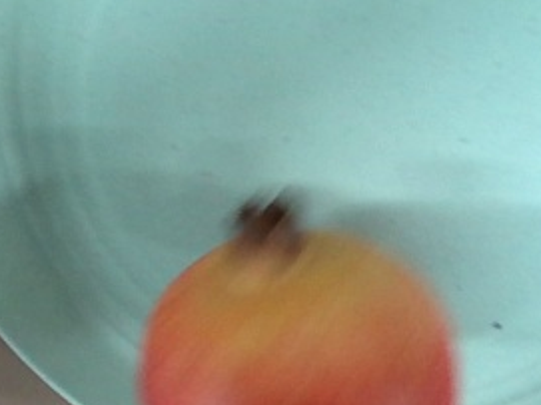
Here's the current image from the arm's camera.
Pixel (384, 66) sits 7.8 inches from the camera.
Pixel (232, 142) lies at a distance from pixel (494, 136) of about 2.7 inches.
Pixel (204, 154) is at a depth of 8.5 inches.
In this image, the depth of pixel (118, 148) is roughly 8.5 inches.
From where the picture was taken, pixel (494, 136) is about 8.0 inches away.
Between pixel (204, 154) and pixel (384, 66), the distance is 2.1 inches.
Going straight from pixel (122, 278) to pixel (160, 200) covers 1.1 inches.
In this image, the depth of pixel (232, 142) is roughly 8.4 inches.
